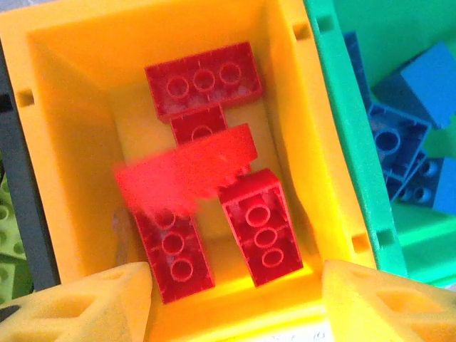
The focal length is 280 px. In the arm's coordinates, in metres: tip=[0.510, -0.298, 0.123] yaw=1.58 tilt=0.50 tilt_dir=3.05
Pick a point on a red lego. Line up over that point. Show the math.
Red lego: at (254, 204)
Going straight down, the gripper lands at: (228, 231)
Offset right in the picture ≈ 0.014 m
Offset up in the picture ≈ 0.020 m
Picture right, in the arm's axes = (cos(yaw), sin(yaw)) = (cos(1.58), sin(1.58)) = (-0.009, 1.000)
Picture up, in the arm's axes = (-sin(yaw), cos(yaw)) = (-1.000, -0.009)
Move = offset right · picture right + offset up · picture up = 0.014 · (-0.009, 1.000) + 0.020 · (-1.000, -0.009) = (-0.020, 0.014) m
Target = tip + move = (0.510, -0.298) + (-0.020, 0.014) = (0.490, -0.284) m
Length of the move = √((-0.020)² + 0.014²) = 0.024 m
Already lined up (within 0.02 m)? 0.024 ≥ 0.02, so no
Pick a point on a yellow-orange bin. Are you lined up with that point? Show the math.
Yellow-orange bin: at (78, 55)
Going straight down, the gripper lands at: (228, 231)
Offset right in the picture ≈ -0.071 m
Offset up in the picture ≈ 0.092 m
Picture right, in the arm's axes = (cos(yaw), sin(yaw)) = (cos(1.58), sin(1.58)) = (-0.009, 1.000)
Picture up, in the arm's axes = (-sin(yaw), cos(yaw)) = (-1.000, -0.009)
Move = offset right · picture right + offset up · picture up = -0.071 · (-0.009, 1.000) + 0.092 · (-1.000, -0.009) = (-0.091, -0.072) m
Target = tip + move = (0.510, -0.298) + (-0.091, -0.072) = (0.419, -0.370) m
Length of the move = √((-0.091)² + (-0.072)²) = 0.116 m
Lined up (within 0.02 m)? 0.116 ≥ 0.02, so no
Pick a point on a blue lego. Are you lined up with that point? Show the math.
Blue lego: at (431, 189)
Going straight down, the gripper lands at: (228, 231)
Offset right in the picture ≈ 0.120 m
Offset up in the picture ≈ 0.027 m
Picture right, in the arm's axes = (cos(yaw), sin(yaw)) = (cos(1.58), sin(1.58)) = (-0.009, 1.000)
Picture up, in the arm's axes = (-sin(yaw), cos(yaw)) = (-1.000, -0.009)
Move = offset right · picture right + offset up · picture up = 0.120 · (-0.009, 1.000) + 0.027 · (-1.000, -0.009) = (-0.028, 0.120) m
Target = tip + move = (0.510, -0.298) + (-0.028, 0.120) = (0.482, -0.178) m
Length of the move = √((-0.028)² + 0.120²) = 0.123 m
Lined up (within 0.02 m)? 0.123 ≥ 0.02, so no
